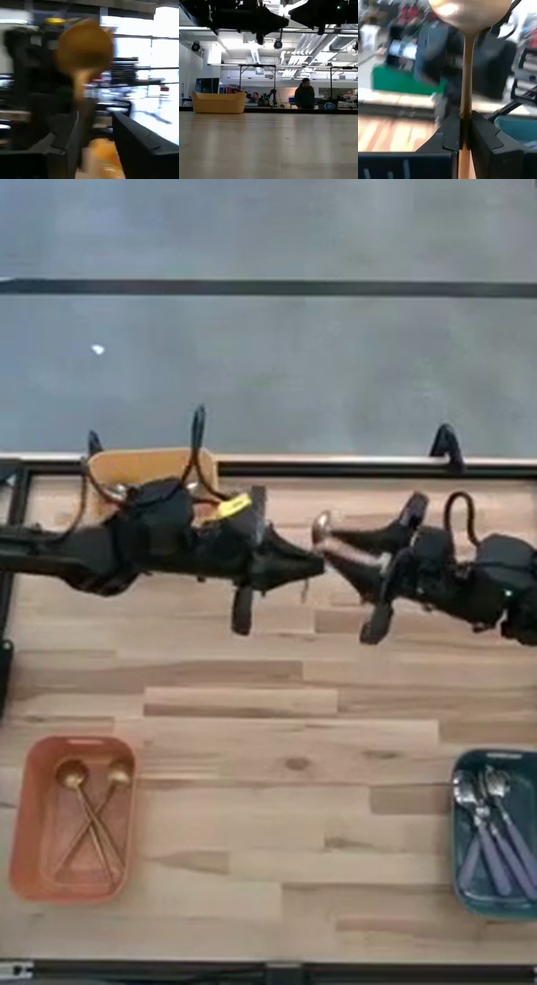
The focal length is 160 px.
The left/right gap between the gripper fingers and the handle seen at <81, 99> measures 1.4 centimeters left.
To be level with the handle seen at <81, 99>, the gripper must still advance 5.8 centimeters.
